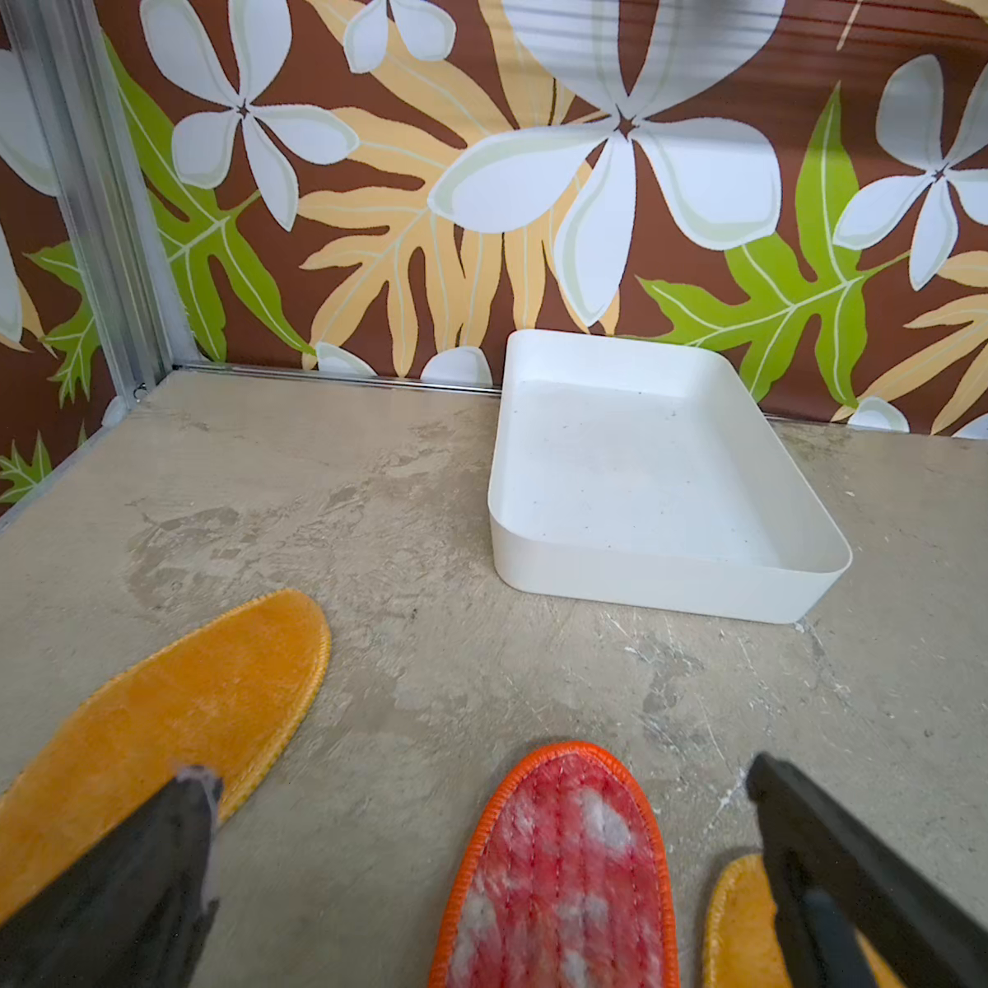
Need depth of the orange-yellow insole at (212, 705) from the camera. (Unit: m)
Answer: ~0.221 m.
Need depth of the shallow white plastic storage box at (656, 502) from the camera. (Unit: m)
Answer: ~0.370 m.
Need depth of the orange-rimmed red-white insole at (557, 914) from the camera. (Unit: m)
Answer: ~0.176 m.
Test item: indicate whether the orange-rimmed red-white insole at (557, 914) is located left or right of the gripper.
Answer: Right.
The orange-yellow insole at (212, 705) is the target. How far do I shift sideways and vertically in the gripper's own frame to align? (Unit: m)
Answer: 0.113 m left and 0.086 m down.
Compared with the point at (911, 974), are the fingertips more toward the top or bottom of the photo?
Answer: Top.
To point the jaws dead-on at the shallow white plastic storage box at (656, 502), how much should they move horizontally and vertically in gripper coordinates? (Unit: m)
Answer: 0.108 m right and 0.089 m down.
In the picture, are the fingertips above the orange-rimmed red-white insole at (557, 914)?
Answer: Yes.
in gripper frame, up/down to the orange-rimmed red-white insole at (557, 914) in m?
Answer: 0.106 m down.
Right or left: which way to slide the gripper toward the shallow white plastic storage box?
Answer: Right.
